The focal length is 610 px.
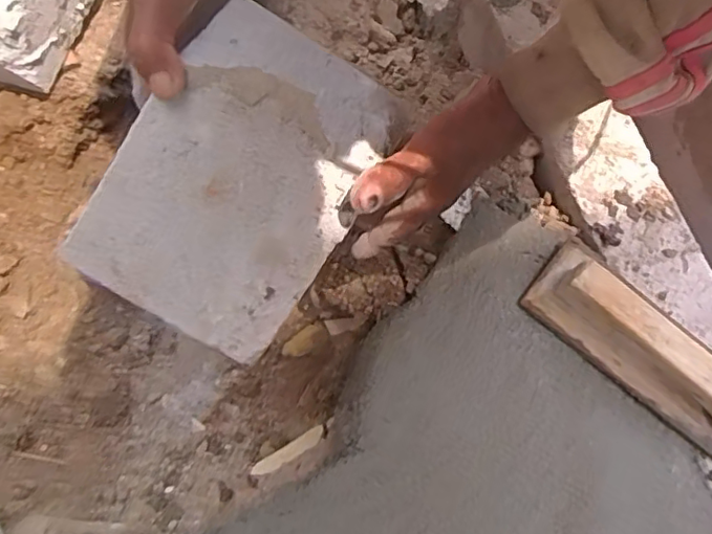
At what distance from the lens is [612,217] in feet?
1.878

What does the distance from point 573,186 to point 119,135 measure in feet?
1.677

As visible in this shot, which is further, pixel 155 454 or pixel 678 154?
pixel 678 154

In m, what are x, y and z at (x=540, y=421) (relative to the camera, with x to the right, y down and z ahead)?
(0.155, 0.125, 0.519)

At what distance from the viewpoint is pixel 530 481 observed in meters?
0.508

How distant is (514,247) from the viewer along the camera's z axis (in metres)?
0.564

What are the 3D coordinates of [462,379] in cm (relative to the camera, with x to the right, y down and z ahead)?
(9.3, 9.3, 53.1)

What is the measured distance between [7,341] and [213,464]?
244 mm

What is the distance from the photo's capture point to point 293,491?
0.525 meters

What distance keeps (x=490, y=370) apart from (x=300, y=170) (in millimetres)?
265

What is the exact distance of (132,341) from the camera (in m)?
0.717

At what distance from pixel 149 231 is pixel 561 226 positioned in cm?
40.1

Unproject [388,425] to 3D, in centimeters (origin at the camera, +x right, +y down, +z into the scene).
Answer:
(2.9, 12.8, 52.7)

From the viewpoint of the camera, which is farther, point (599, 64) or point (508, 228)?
point (508, 228)

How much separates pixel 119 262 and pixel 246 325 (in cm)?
8.7

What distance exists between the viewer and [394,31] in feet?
2.835

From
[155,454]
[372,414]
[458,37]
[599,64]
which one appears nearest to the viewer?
[599,64]

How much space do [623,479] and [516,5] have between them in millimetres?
483

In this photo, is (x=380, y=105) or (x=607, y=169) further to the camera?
(x=607, y=169)

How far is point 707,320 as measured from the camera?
54.6 cm

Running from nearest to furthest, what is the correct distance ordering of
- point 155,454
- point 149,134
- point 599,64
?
1. point 599,64
2. point 149,134
3. point 155,454

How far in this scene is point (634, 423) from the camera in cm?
52.3

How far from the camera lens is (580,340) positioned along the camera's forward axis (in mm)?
526
